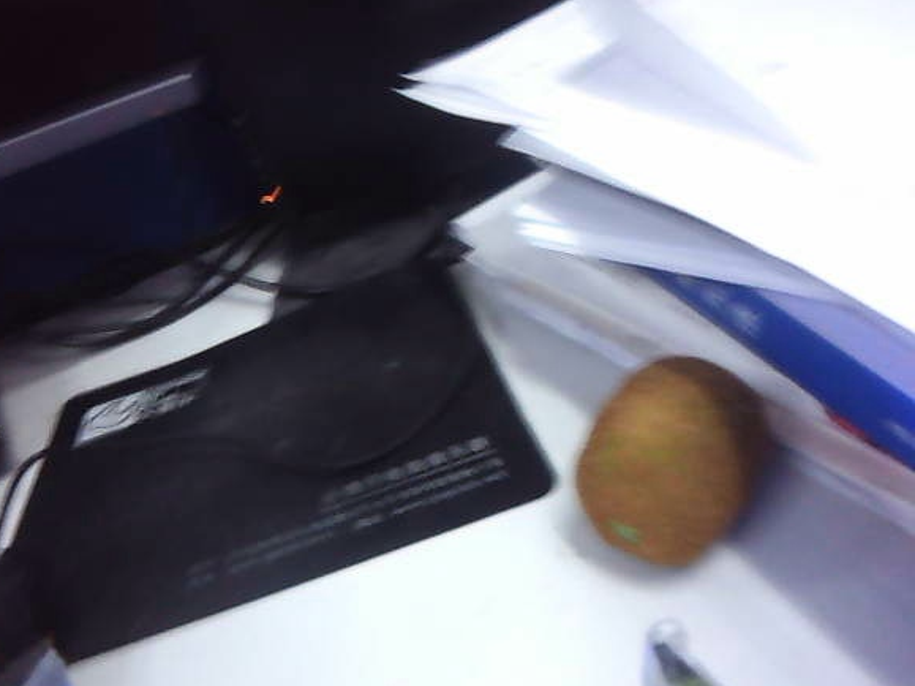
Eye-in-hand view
Q: How far should the hand move laterally to line up with the kiwi @ x=670, y=462? (Unit: m)
A: right: 0.086m
Q: Please estimate how far the kiwi @ x=670, y=462 lies ahead of the gripper tips along its pointing axis. (Unit: m)
A: roughly 0.118m
